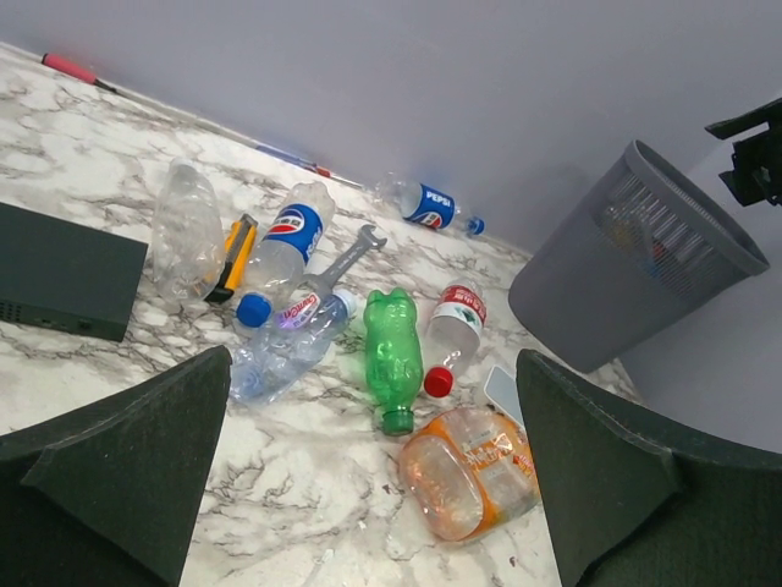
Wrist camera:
direction to move the Pepsi bottle seen at (277, 262) to reach the green bottle seen at (395, 366), left or right: right
The way the Pepsi bottle seen at (277, 262) must go, vertically in the frame, to land at the green bottle seen at (395, 366) is down.
